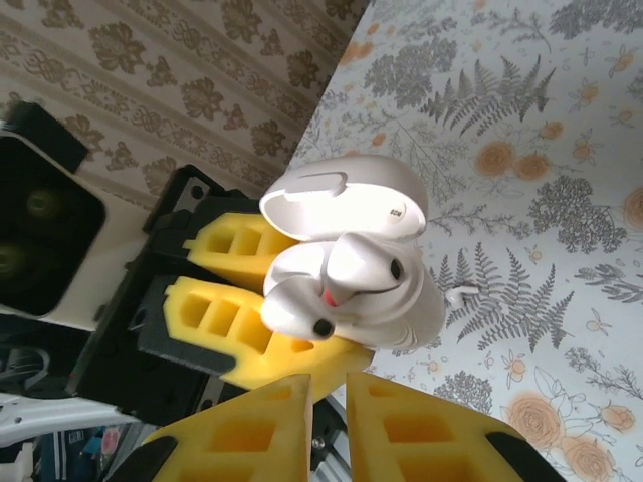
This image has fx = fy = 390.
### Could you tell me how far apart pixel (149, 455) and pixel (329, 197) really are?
~5.8 cm

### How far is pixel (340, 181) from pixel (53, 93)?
About 60.4 cm.

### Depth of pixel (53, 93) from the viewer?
52.5 cm from the camera.

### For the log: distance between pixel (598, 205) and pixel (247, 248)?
Looks like 32.9 cm.

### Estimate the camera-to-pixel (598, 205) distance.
Estimated at 33.0 cm.

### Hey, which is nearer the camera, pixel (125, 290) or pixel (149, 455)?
Pixel (149, 455).

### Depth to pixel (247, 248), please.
Somewhere near 12.8 cm.

